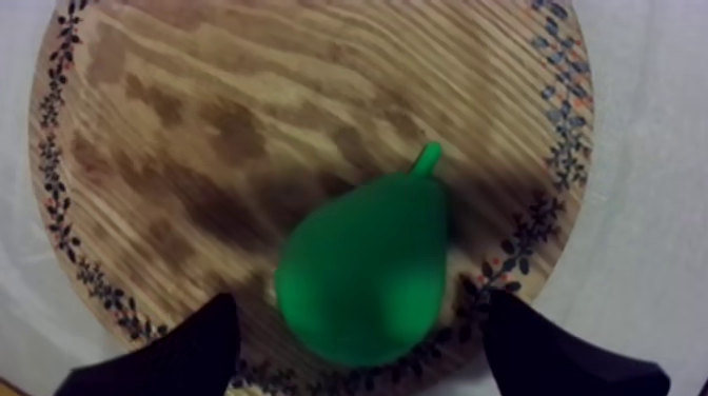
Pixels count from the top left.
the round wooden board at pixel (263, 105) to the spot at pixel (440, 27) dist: 9.4 centimetres.
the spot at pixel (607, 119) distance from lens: 17.6 centimetres.
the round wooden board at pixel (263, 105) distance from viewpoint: 19.6 centimetres.
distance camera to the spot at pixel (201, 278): 21.2 centimetres.
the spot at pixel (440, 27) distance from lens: 17.8 centimetres.
